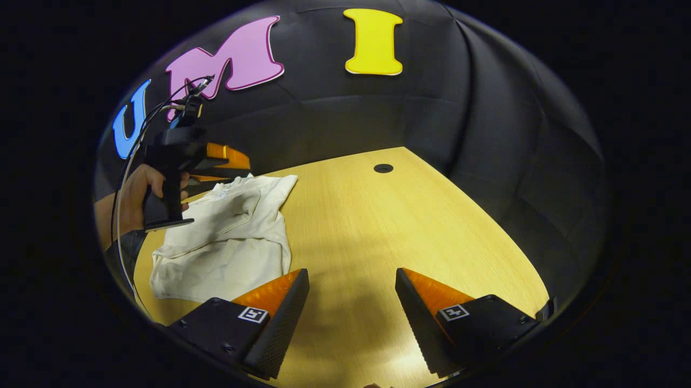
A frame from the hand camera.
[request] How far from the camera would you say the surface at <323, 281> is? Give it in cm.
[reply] 22.8 centimetres from the camera.
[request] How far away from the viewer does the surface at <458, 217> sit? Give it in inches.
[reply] About 11.3 inches.
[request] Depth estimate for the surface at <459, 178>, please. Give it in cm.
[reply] Estimated at 55.1 centimetres.
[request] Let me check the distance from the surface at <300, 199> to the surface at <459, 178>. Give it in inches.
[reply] Just about 22.0 inches.
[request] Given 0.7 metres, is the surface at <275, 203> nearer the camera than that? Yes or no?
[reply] yes
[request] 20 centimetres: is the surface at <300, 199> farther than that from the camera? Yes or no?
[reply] yes
